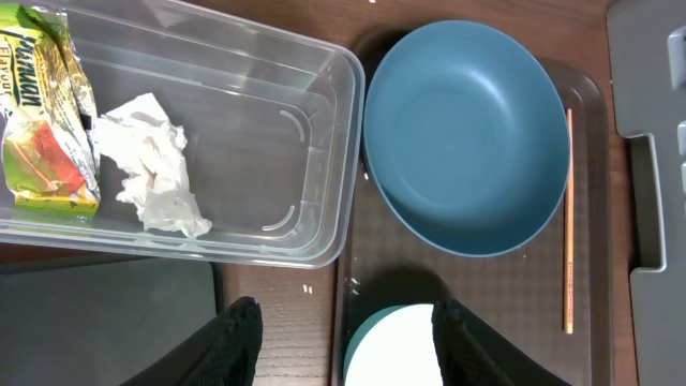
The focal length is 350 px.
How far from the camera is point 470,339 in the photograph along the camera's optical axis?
2.82 inches

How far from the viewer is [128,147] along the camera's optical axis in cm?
22.8

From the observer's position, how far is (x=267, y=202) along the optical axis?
0.288 metres

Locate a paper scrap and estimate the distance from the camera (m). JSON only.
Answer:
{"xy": [150, 161], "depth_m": 0.231}

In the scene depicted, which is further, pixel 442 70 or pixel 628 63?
pixel 628 63

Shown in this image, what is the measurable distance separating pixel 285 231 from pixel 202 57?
158 millimetres

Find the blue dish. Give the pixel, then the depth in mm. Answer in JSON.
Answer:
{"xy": [465, 134], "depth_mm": 343}

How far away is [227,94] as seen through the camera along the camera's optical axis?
11.28 inches

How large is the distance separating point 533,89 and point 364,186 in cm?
18.4

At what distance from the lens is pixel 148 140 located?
232mm

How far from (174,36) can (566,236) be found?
0.418 metres

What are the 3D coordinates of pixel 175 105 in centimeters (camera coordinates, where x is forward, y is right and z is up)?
(27.5, -13.5, 7.0)

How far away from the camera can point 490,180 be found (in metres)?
0.345

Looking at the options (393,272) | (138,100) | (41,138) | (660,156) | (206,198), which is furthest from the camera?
(660,156)

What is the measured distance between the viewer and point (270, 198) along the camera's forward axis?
11.39 inches

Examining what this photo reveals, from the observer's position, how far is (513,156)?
34.8cm

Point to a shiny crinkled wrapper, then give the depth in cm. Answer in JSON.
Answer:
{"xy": [36, 118], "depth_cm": 20.0}

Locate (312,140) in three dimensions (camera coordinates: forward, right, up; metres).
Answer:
(0.303, -0.029, 0.046)

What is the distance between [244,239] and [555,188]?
0.279 metres

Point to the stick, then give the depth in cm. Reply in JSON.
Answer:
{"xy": [569, 214], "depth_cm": 37.2}

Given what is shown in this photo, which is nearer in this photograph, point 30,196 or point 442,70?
point 30,196

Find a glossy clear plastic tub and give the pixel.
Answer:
(279,161)
